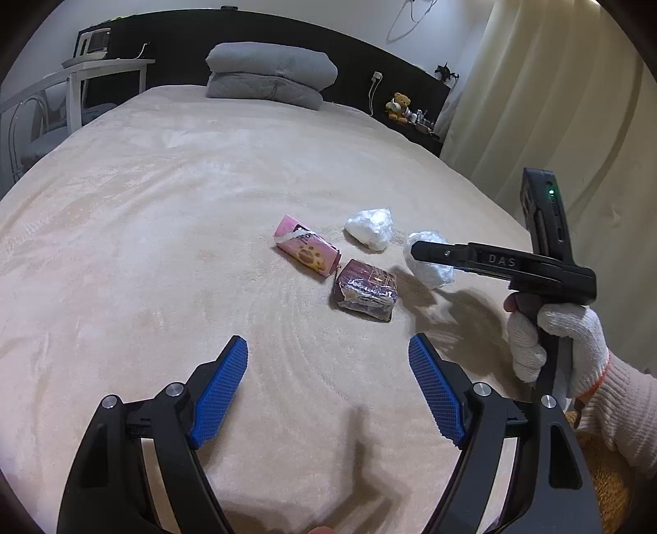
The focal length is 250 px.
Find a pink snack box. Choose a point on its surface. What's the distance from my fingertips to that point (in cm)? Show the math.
Where the fingertips would meet: at (330, 339), depth: about 13.1 cm
Pink snack box: at (299, 242), depth: about 22.6 cm
Ahead = object depth - fingertip depth = 22.6 - 13.1 = 9.5 cm
Right of the fingertips: about -2.7 cm
Down from the fingertips: about -6.3 cm
Distance = sqrt(ahead^2 + right^2 + down^2) = sqrt(9.5^2 + (-2.7)^2 + (-6.3)^2) = 11.7 cm
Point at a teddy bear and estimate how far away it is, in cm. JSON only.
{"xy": [398, 106], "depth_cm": 164.2}
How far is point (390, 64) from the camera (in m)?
1.438
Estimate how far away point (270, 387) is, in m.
0.143
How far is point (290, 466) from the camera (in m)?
0.110
